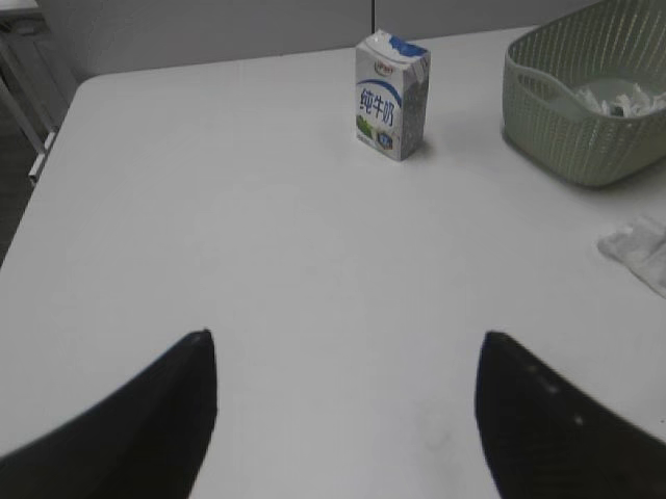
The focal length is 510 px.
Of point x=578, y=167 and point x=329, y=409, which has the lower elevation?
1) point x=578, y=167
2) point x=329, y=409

2

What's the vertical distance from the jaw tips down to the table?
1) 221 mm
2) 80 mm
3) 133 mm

1

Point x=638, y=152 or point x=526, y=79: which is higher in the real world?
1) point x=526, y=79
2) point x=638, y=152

1

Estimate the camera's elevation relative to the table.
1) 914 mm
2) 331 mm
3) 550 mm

2

